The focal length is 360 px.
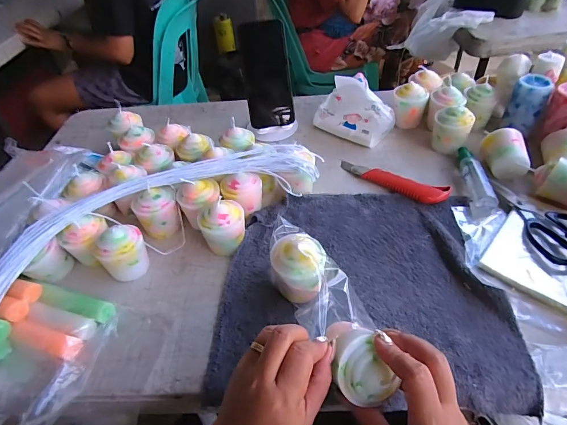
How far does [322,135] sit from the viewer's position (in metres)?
0.661

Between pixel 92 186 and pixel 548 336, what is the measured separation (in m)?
0.581

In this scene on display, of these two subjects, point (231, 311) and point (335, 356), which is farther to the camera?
point (231, 311)

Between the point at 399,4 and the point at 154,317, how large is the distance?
147.5cm

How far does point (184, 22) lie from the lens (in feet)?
3.991

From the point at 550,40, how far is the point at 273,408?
1.082m

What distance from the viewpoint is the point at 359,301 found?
1.354 feet

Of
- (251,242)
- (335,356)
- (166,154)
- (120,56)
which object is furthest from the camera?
(120,56)

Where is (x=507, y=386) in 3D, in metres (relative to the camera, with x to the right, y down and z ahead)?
(0.211, 0.163, 0.345)

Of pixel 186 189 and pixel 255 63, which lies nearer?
pixel 186 189

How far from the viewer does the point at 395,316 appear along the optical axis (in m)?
0.397

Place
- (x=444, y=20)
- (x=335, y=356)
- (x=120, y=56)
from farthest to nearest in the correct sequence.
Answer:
(x=120, y=56)
(x=444, y=20)
(x=335, y=356)

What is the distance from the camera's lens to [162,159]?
55.2 centimetres

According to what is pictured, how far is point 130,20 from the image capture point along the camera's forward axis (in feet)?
3.562

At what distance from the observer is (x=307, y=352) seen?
274 mm

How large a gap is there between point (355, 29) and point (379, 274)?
1216mm

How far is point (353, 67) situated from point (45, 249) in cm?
126.9

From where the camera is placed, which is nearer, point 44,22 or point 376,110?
point 376,110

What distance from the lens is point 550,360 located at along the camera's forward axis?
0.358m

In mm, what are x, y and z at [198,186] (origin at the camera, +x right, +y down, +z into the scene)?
(-114, -34, 480)

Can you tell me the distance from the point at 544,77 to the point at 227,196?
20.69 inches

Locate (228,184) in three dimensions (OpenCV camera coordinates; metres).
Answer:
(-0.075, -0.038, 0.489)

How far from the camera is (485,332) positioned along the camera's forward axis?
1.233 ft
